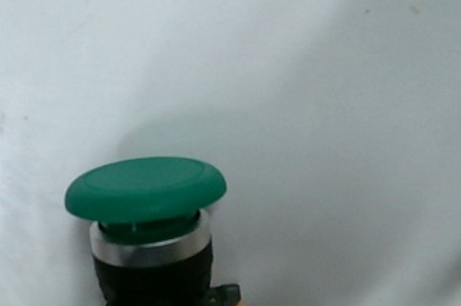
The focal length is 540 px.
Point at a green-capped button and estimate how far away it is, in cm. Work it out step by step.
Location: (135, 191)
Edges: (65, 198), (226, 187)
Size in the image = √((226 − 65)² + (198 − 187)²) = 161 px
Actual size ≈ 4.0 cm
Depth = focal length × actual size / size in the image = 540 × 4.0 / 161 = 13.4 cm
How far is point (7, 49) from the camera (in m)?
0.156
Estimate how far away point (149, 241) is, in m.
0.126
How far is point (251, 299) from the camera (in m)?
0.174
